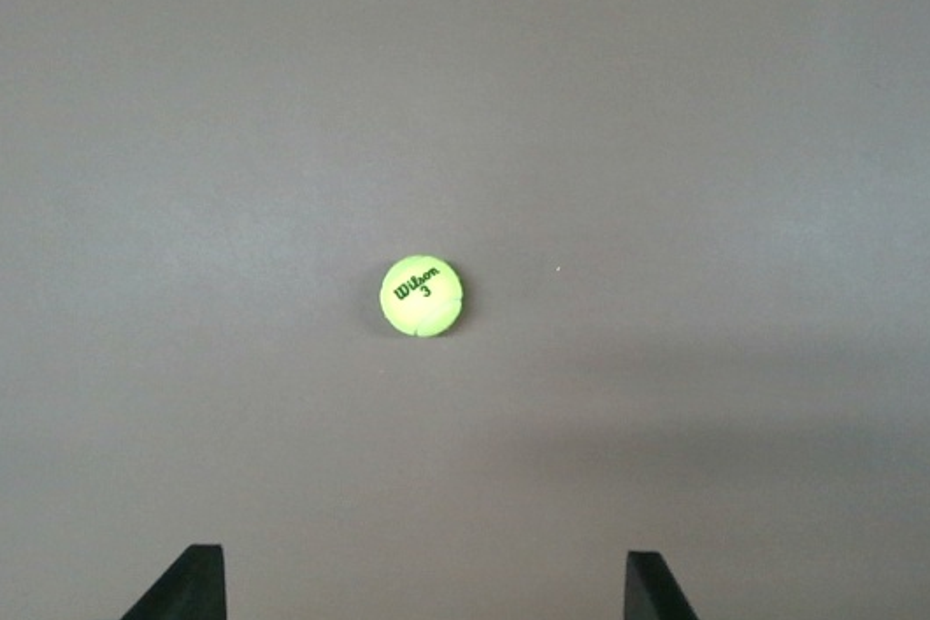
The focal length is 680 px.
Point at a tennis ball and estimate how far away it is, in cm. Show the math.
Pixel: (422, 295)
Edge pixels: (379, 296), (462, 296)
Span in the image = 462 - 379 = 83 px
Real span ≈ 6.8 cm
Depth = focal length * real span / span in the image = 680 * 6.8 / 83 = 55.7 cm
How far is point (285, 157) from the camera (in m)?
0.605
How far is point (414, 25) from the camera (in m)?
0.597
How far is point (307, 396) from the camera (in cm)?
61.9
